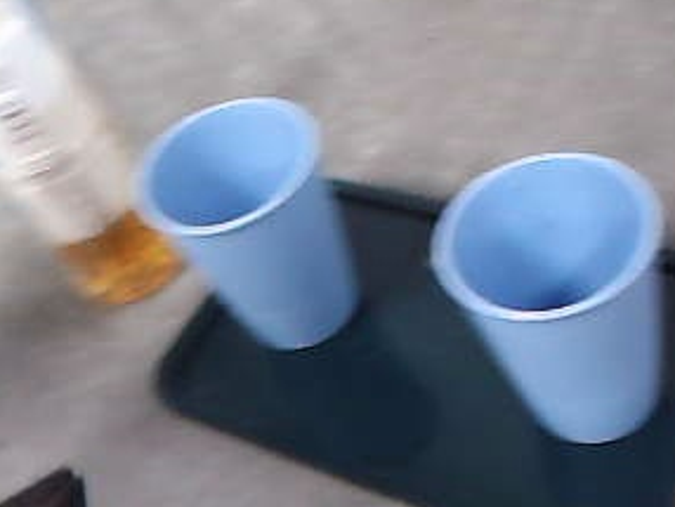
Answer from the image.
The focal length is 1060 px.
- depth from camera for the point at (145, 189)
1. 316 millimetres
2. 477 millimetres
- 2
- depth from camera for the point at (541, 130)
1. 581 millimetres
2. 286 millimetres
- 1
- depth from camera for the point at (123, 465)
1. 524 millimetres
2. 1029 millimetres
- 1
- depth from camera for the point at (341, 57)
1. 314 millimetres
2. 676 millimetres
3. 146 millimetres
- 2
